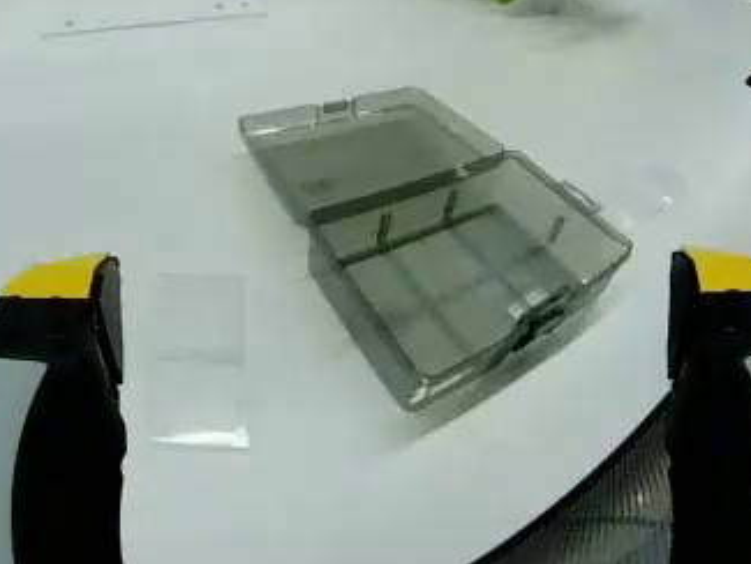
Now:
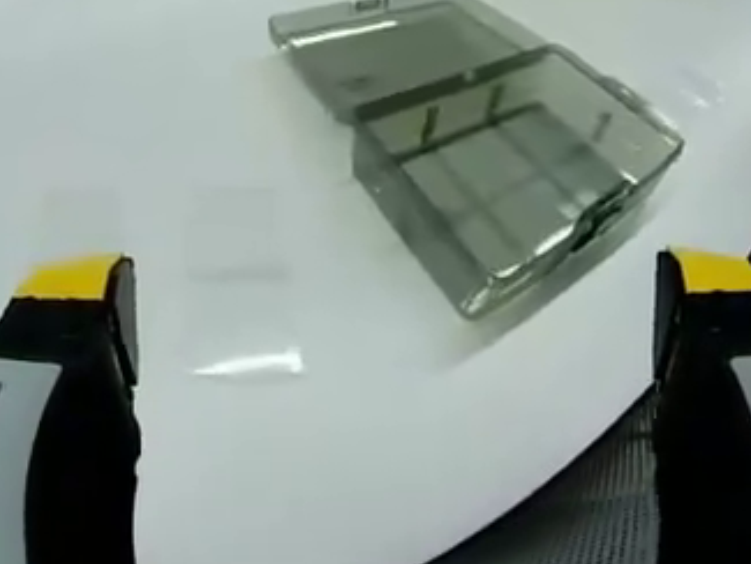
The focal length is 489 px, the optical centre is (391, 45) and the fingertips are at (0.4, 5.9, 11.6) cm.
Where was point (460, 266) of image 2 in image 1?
[400, 367]
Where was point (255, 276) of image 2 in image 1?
[213, 359]
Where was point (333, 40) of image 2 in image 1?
[299, 142]
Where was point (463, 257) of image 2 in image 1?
[401, 360]
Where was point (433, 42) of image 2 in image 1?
[394, 146]
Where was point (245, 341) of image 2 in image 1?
[201, 417]
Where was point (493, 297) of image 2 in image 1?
[434, 390]
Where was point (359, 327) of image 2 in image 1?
[306, 413]
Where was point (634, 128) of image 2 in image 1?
[585, 231]
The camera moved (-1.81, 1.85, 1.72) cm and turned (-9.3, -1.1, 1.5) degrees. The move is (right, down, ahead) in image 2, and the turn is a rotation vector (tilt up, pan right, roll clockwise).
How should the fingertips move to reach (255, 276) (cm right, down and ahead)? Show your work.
Match in image 1: (213, 359)
Lens distortion: too large to triangulate
Depth ≈ 20.3 cm
Right of the camera ≈ -6.3 cm
Down from the camera ≈ 10.7 cm
From the fingertips = (right, down, depth) - fingertips = (-6.3, 10.7, 20.3) - (0.4, 5.9, 11.6) = (-6.7, 4.8, 8.7) cm
Between the fingers? no
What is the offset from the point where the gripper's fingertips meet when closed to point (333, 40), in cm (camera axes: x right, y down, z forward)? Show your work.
Match in image 1: (299, 142)
Lens distortion: too large to triangulate
Depth ≈ 32.7 cm
Right of the camera = (x - centre x) × depth / focal length = (333 - 391) × 32.7 / 489 = -3.9 cm
Down from the camera = (y - centre y) × depth / focal length = (40 - 45) × 32.7 / 489 = -0.3 cm
From the fingertips = (right, down, depth) - fingertips = (-3.9, -0.3, 32.7) - (0.4, 5.9, 11.6) = (-4.3, -6.2, 21.1) cm
Between the fingers? no
